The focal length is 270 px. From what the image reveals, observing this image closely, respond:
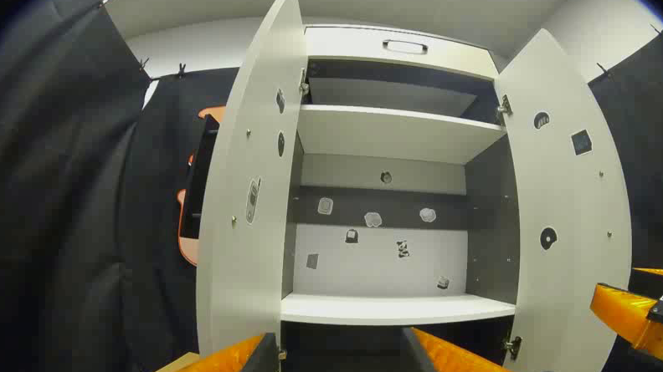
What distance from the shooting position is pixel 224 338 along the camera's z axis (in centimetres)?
18.1

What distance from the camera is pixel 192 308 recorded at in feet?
2.574

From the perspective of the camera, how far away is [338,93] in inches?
28.80

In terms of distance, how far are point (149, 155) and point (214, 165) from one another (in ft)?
3.093

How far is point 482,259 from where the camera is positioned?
1.858 feet

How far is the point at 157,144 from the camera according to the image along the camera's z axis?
93.6 centimetres

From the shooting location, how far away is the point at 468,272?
2.082 ft

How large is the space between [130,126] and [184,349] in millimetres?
1056

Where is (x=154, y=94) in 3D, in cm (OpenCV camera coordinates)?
(-85.6, -53.2, 103.2)

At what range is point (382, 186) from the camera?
2.322ft

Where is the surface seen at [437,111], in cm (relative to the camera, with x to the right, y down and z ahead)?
(33.1, -27.5, 77.5)

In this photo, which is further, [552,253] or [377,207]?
[377,207]

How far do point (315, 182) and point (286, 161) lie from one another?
25.4 cm

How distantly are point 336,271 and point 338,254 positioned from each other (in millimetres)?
51

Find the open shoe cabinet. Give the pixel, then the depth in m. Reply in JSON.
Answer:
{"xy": [390, 242], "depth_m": 0.676}

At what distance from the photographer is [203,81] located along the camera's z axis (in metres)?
1.111

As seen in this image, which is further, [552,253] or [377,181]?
[377,181]
